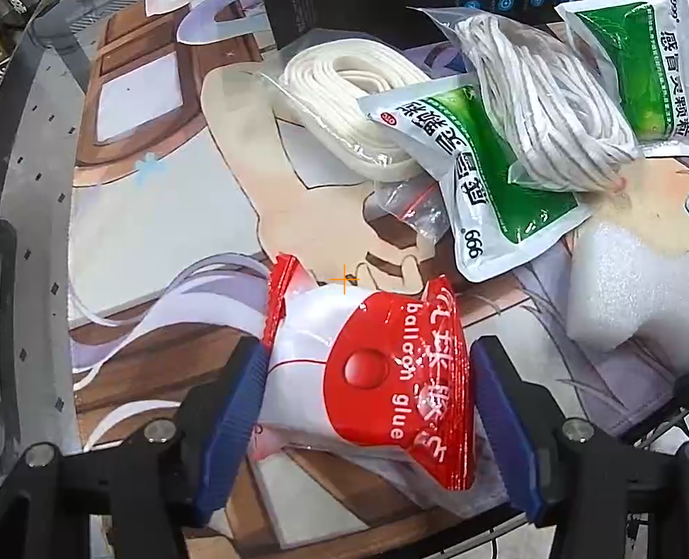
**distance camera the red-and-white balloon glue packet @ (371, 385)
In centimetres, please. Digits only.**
11.0

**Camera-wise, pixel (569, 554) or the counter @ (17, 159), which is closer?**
pixel (569, 554)

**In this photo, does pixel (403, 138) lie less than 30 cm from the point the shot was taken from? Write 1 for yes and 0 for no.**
1

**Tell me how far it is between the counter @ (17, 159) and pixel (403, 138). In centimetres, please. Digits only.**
30.2

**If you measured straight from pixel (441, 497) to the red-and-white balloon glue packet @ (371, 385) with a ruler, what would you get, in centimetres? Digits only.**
4.5

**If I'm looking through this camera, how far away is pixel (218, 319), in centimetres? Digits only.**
15.3

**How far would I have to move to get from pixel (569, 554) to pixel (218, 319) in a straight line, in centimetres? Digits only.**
13.2

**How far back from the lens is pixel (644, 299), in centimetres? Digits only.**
10.9

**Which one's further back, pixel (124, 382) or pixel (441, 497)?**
pixel (124, 382)

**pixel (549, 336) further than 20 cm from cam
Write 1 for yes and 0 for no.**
0

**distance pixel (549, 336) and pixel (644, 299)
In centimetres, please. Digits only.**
3.5

